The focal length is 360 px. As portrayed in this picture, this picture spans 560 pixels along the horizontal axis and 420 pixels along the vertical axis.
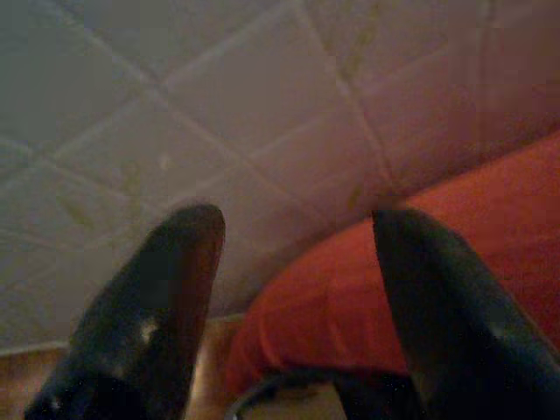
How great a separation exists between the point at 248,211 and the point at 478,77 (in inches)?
9.19

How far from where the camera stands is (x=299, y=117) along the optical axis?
0.27 m

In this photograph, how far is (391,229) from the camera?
0.09 meters

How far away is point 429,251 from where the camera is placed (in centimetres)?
7.1

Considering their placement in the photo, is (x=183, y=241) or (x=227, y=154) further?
(x=227, y=154)

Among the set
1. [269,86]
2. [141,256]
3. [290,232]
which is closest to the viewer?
[141,256]

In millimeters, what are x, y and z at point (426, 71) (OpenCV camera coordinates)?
(108, -100, 261)

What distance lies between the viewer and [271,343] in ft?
1.36

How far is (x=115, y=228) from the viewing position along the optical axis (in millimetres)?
331

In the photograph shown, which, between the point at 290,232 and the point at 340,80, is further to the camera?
the point at 290,232

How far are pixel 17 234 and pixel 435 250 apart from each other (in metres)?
0.35

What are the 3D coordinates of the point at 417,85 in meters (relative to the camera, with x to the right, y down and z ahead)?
(0.106, -0.093, 0.271)

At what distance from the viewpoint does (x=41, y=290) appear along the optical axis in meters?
0.40

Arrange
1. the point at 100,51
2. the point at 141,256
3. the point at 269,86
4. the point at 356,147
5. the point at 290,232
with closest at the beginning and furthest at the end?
the point at 141,256
the point at 100,51
the point at 269,86
the point at 356,147
the point at 290,232

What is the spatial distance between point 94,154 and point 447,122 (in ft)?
0.97

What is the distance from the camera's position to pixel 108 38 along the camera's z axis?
7.14 inches

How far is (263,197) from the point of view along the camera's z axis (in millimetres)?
348

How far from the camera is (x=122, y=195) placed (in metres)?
0.29

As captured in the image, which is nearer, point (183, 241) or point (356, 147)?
point (183, 241)

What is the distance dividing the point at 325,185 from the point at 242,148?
0.11 metres

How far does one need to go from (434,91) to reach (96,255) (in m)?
0.35

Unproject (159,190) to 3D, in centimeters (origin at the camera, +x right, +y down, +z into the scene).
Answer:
(-10.1, -1.3, 29.8)

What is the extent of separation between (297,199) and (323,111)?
0.12 m
